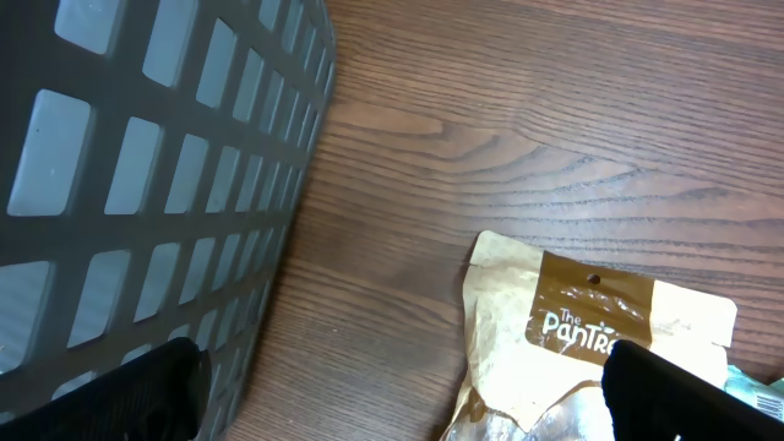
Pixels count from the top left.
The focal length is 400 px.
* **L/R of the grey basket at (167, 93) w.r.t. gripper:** left
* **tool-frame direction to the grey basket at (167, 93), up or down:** up
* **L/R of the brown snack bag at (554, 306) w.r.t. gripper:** right
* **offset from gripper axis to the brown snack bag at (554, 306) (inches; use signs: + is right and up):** [3.9, -3.2]
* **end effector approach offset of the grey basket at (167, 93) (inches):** 1.8
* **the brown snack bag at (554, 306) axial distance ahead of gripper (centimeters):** 12.4
